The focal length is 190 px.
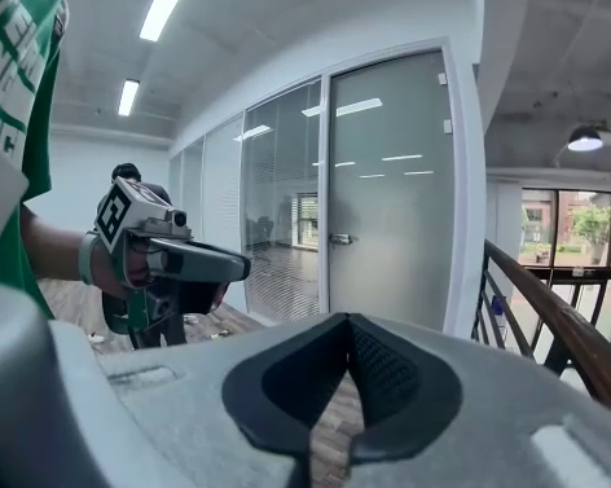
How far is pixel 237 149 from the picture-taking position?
6.773 ft

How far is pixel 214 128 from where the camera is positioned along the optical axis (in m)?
2.408

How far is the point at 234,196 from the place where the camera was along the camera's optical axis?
2173mm

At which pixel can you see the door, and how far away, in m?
[387, 196], 1.145 m

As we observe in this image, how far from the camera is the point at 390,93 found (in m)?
0.992

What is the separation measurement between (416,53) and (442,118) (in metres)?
0.541

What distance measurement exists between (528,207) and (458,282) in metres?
4.376

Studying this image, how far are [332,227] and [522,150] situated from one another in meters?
3.988

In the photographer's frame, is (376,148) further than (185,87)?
No

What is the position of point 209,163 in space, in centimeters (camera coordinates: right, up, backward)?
(-137.3, 105.5, -254.6)

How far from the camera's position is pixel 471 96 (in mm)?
642

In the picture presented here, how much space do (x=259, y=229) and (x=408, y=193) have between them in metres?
1.425

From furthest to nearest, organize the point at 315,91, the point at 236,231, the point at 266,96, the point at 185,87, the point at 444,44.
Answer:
the point at 185,87 > the point at 236,231 > the point at 266,96 > the point at 315,91 > the point at 444,44

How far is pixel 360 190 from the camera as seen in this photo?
1.264 metres

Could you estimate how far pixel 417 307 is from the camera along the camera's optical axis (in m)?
1.134

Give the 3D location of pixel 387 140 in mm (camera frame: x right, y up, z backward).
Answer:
(513, 669, -1075)

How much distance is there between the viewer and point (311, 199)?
4.946ft

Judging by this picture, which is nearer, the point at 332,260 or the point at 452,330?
the point at 452,330
